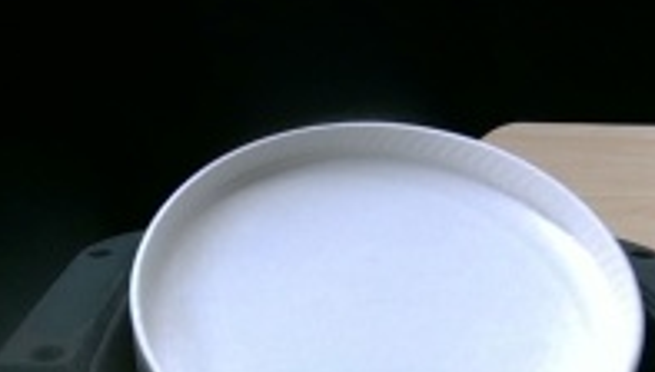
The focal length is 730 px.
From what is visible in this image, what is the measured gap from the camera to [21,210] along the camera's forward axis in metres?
0.944

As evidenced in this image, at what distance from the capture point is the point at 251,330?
3.10 inches

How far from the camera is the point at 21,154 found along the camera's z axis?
93.8 centimetres

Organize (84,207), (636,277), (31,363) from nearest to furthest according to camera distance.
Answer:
(31,363)
(636,277)
(84,207)

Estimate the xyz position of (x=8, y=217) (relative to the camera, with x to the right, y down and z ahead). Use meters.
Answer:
(-0.423, 0.042, 0.938)

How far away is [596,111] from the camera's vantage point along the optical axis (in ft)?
4.435

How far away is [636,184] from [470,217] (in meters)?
0.496

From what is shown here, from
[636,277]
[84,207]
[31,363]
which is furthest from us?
[84,207]

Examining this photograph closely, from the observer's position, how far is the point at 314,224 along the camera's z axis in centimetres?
9.2

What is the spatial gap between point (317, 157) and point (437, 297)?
29 millimetres

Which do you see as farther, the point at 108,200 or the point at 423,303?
the point at 108,200

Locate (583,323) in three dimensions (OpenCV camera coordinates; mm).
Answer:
(29, 16, 81)

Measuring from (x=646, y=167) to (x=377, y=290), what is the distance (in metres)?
0.527

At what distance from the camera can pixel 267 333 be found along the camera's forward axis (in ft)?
0.258

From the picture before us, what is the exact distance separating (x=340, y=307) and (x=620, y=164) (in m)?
0.549

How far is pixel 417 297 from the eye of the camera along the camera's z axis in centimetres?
8.4

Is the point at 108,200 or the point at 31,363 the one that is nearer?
the point at 31,363

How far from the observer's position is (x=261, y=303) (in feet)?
0.268

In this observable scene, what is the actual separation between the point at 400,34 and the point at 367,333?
1.092 metres

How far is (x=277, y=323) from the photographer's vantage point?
0.262ft

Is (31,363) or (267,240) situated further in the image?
(267,240)

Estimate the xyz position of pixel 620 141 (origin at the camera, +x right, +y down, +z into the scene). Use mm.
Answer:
(241, -36, 612)
